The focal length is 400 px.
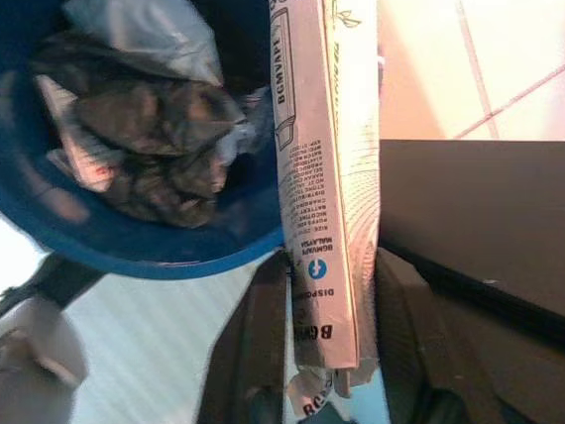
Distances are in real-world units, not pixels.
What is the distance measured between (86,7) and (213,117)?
14.4 centimetres

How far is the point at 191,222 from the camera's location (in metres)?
0.402

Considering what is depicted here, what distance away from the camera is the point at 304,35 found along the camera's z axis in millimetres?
93

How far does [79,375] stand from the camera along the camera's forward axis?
31.3 cm

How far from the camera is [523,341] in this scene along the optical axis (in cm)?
15.9

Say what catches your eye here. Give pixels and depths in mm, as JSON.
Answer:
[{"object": "rolled printed paper package", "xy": [323, 164], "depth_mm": 92}]

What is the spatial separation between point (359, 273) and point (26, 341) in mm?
290

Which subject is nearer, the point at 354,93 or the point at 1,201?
the point at 354,93

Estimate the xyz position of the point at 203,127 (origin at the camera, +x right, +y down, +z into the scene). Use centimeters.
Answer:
(-7.2, -7.7, 36.8)

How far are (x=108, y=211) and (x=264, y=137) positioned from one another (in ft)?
0.573

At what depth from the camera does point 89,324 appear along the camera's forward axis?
1.838 feet

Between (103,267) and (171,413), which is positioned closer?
(103,267)

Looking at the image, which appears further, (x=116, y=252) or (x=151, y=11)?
(x=151, y=11)

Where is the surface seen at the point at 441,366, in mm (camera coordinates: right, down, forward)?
(26, 25, 66)

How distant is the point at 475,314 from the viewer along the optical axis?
0.181m

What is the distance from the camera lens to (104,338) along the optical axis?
0.572m

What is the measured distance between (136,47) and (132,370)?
0.453m

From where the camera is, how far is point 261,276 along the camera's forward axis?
91mm
